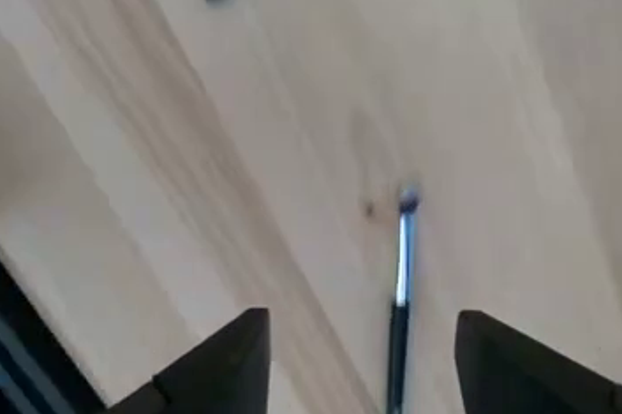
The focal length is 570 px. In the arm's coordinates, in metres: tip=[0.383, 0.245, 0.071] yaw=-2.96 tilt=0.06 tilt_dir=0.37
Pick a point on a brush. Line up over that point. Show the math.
Brush: at (393, 356)
Where the gripper would land: (365, 204)
Gap right in the image ≈ 0.012 m
Gap up in the image ≈ -0.056 m
Image right, in the arm's axes = (cos(yaw), sin(yaw)) = (cos(-2.96), sin(-2.96)) = (-0.984, -0.181)
Image up, in the arm's axes = (-sin(yaw), cos(yaw)) = (0.181, -0.984)
Move = gap right · image right + gap up · image up = 0.012 · (-0.984, -0.181) + (-0.056) · (0.181, -0.984) = (-0.022, 0.053) m
Goal = tip + move = (0.383, 0.245) + (-0.022, 0.053) = (0.361, 0.298) m
Length of the move = √((-0.022)² + 0.053²) = 0.057 m
Already lined up (within 0.02 m)? 0.057 ≥ 0.02, so no
